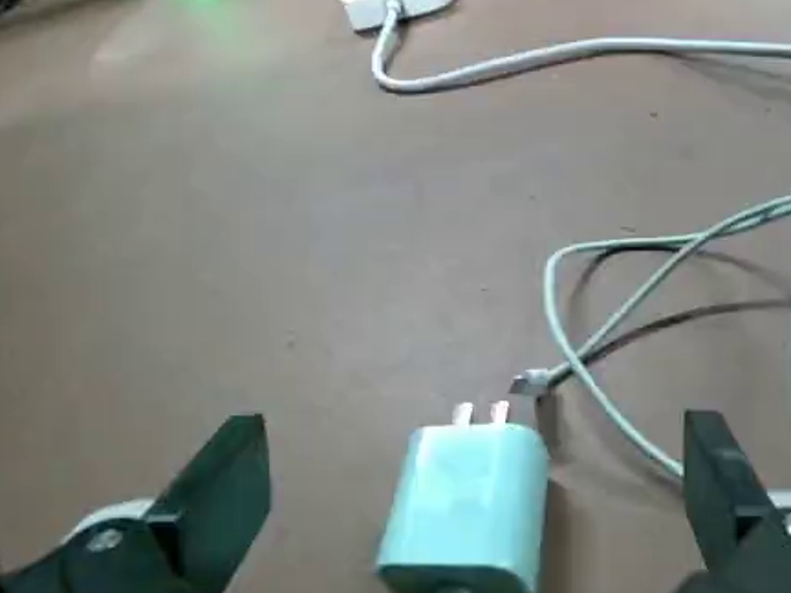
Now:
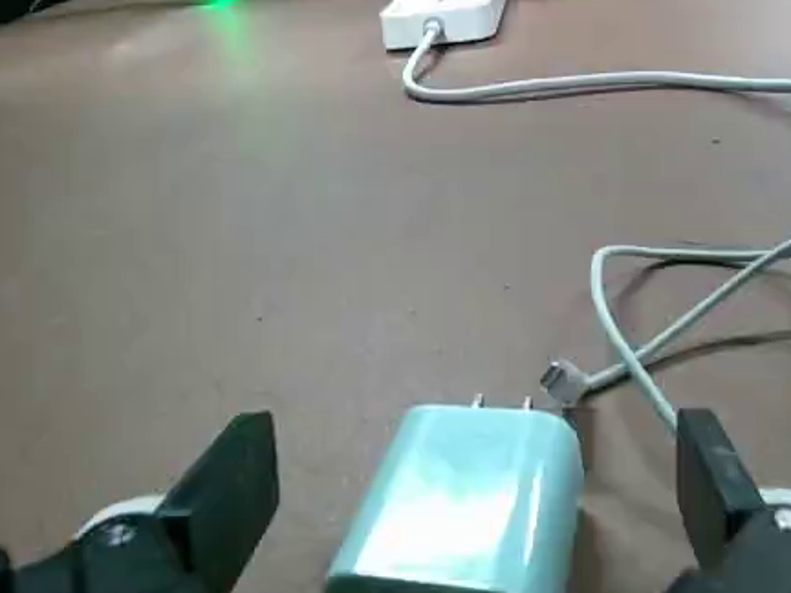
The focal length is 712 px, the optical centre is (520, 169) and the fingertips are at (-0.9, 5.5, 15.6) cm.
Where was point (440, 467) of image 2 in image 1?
[443, 478]
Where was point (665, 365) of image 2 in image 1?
[608, 351]
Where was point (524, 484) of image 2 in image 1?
[507, 486]
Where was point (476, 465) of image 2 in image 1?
[471, 474]
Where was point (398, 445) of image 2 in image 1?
[410, 461]
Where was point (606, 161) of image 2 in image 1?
[560, 148]
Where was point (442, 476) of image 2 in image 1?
[445, 485]
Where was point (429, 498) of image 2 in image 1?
[438, 502]
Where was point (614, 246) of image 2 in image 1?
[565, 248]
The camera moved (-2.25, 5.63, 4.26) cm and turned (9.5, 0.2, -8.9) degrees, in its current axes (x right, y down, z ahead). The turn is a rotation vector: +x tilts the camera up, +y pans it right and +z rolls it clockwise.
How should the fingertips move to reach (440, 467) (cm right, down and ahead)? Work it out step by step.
Same point in image 1: (443, 478)
Lens distortion: small
Without the rotation = (443, 478) rotated by (-9.5, -0.2, 8.9) degrees = (372, 612)
Shift in y = 612 − 467 = 145 px
Pixels from centre = 612 − 169 = 443 px
Depth = (focal length × move down − pixels from centre × move ahead) / shift = (712 × 5.63 − 443 × 4.26) / 145 = (4008.56 − 1887.18) / 145 = 2121.38 / 145 = 14.6 cm
Right of the camera = (x − centre x) × depth / focal length = (440 − 520) × 14.6 / 712 = -1.6 cm
Down from the camera = (y − centre y) × depth / focal length = (467 − 169) × 14.6 / 712 = 6.1 cm
Offset = (right, down, depth) − fingertips = (-1.6, 6.1, 14.6) − (-0.9, 5.5, 15.6) = (-0.7, 0.6, -1.0) cm
If I closed now, would that point be between the fingertips? yes
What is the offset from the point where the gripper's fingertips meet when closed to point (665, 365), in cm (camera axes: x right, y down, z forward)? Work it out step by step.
Same point in image 1: (608, 351)
Lens distortion: small
Without the rotation = (608, 351) rotated by (-9.5, -0.2, 8.9) degrees = (570, 495)
Shift in y = 495 − 365 = 130 px
Pixels from centre = 495 − 169 = 326 px
Depth = (focal length × move down − pixels from centre × move ahead) / shift = (712 × 5.63 − 326 × 4.26) / 130 = (4008.56 − 1388.76) / 130 = 2619.8 / 130 = 20.2 cm
Right of the camera = (x − centre x) × depth / focal length = (665 − 520) × 20.2 / 712 = 4.1 cm
Down from the camera = (y − centre y) × depth / focal length = (365 − 169) × 20.2 / 712 = 5.6 cm
Offset = (right, down, depth) − fingertips = (4.1, 5.6, 20.2) − (-0.9, 5.5, 15.6) = (5.0, 0.1, 4.6) cm
If I closed now, would that point be between the fingertips? no
